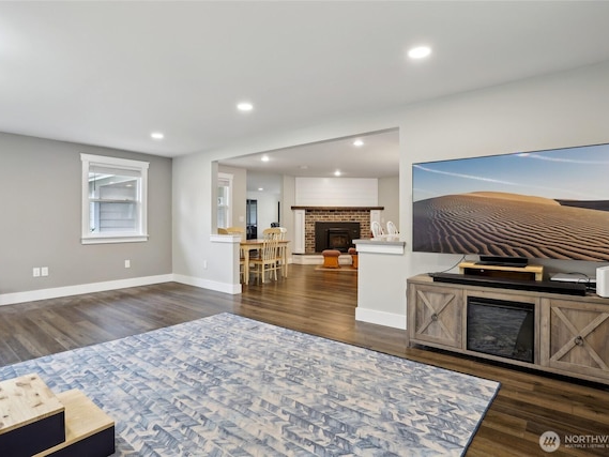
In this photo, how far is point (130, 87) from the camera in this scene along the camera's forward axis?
123 inches

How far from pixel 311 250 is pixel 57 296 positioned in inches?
245

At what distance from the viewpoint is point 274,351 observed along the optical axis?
3.00 m

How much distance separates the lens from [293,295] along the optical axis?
5376mm

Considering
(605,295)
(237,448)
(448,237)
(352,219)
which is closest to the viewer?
(237,448)

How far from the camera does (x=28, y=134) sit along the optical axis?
4717mm

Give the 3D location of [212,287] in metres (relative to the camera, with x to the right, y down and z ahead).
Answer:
(-1.58, 1.01, 5.79)

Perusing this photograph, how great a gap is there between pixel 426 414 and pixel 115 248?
554cm

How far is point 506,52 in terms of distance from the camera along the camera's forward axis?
254 centimetres

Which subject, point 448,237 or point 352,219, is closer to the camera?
point 448,237

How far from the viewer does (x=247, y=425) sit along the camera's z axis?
1.92 meters

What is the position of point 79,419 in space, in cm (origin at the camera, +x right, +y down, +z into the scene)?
(-113, 95, 167)

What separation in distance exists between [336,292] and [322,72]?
371cm

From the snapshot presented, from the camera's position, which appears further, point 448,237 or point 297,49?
point 448,237

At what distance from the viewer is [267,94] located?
3340mm

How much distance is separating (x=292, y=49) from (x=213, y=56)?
61 centimetres

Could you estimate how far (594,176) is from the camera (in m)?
2.51

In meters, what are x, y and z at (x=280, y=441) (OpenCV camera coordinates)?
(-0.13, 1.12, 1.78)

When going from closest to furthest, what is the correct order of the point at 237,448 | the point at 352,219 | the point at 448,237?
the point at 237,448 → the point at 448,237 → the point at 352,219

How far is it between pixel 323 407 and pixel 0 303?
496 centimetres

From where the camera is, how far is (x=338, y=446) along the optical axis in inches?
68.5

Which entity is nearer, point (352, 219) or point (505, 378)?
point (505, 378)

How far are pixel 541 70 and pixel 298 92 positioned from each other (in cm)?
204
